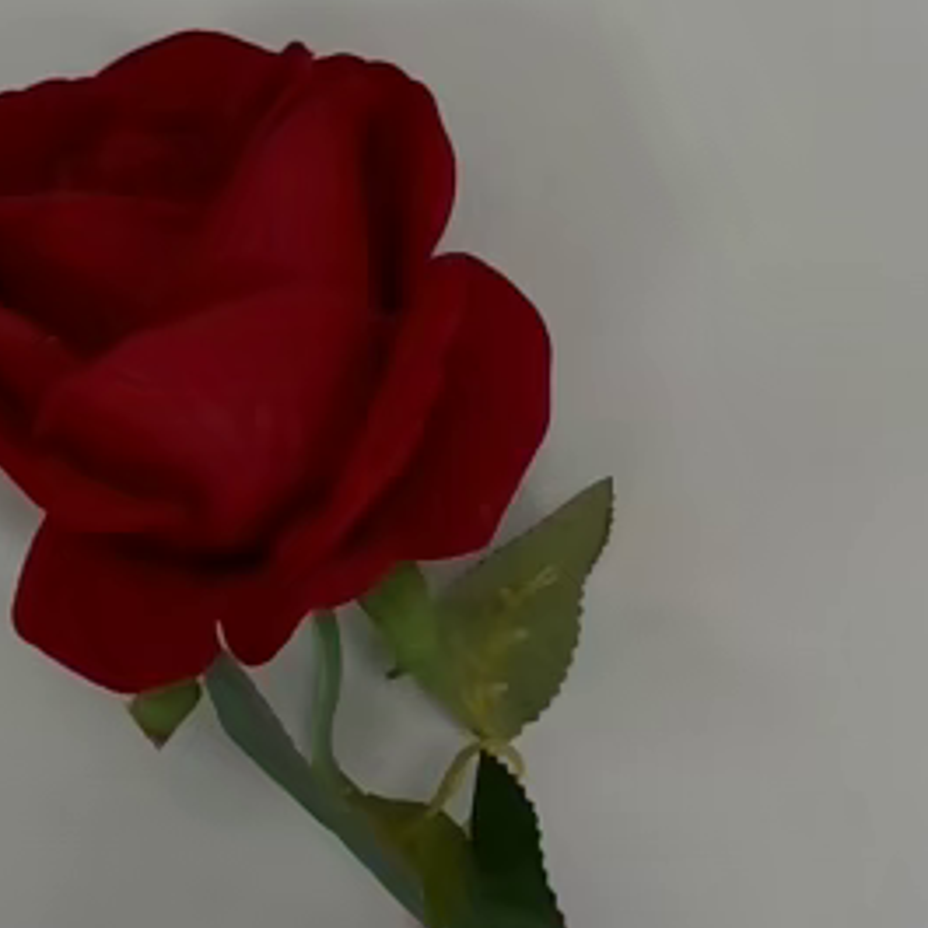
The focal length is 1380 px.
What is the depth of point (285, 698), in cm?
24.7
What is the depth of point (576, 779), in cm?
25.9
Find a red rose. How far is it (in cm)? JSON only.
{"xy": [218, 341], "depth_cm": 16.0}
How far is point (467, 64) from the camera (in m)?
0.22
